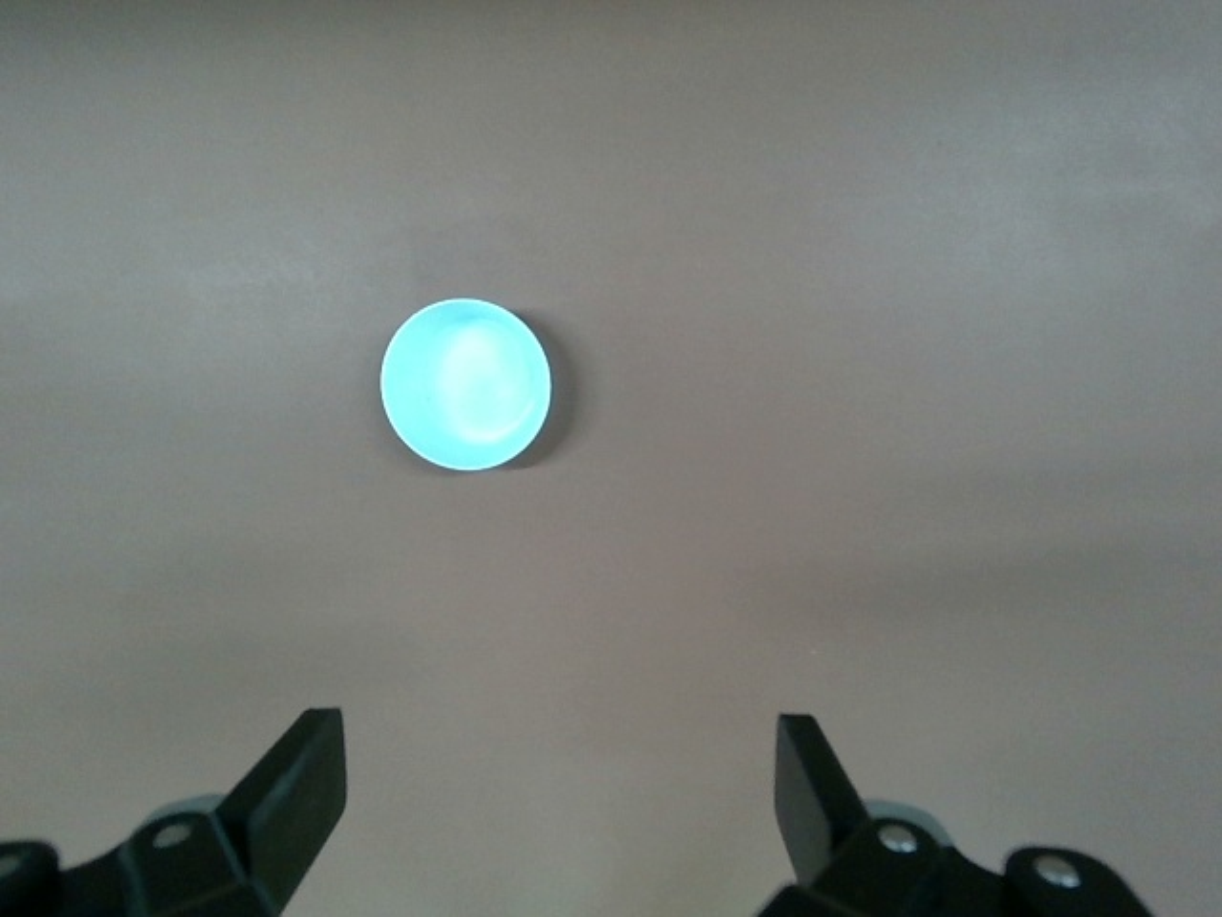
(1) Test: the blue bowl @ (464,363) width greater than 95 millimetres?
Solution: Yep
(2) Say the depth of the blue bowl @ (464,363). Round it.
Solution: 55 centimetres
